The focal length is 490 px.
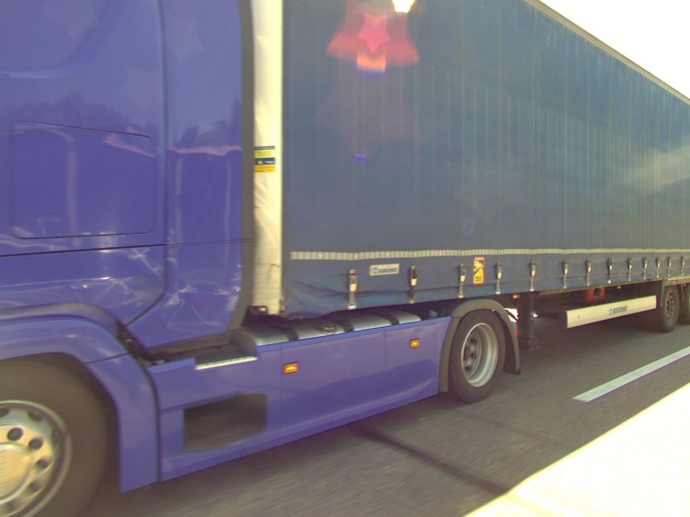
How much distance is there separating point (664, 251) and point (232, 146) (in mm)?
7360

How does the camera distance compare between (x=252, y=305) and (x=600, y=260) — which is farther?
(x=600, y=260)

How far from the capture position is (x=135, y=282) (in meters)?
2.62

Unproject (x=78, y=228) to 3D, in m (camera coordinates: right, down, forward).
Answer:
(-1.33, -0.15, 2.44)

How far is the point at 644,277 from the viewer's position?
7303mm

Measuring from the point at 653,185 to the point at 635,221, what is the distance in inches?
35.1

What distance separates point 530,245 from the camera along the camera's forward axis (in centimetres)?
512

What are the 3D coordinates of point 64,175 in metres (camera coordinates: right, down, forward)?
(-1.37, -0.39, 2.38)

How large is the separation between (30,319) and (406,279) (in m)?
2.51

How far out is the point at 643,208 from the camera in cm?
716

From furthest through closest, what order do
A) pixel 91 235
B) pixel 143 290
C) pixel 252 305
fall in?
pixel 252 305, pixel 143 290, pixel 91 235

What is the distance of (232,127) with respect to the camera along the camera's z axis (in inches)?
117

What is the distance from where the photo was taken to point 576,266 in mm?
5802

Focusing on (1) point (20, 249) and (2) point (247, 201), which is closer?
(1) point (20, 249)

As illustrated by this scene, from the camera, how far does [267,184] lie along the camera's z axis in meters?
3.13

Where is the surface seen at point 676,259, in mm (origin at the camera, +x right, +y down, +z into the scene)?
(5507, 20, 8071)

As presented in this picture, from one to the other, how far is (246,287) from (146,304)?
58 cm

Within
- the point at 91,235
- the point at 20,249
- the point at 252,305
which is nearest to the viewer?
the point at 20,249

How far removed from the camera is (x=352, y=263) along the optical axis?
3.54 m

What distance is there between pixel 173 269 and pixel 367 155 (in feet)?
5.31

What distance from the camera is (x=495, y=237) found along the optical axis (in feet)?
15.3

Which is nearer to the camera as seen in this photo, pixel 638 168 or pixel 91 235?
pixel 91 235

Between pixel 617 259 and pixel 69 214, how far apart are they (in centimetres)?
651
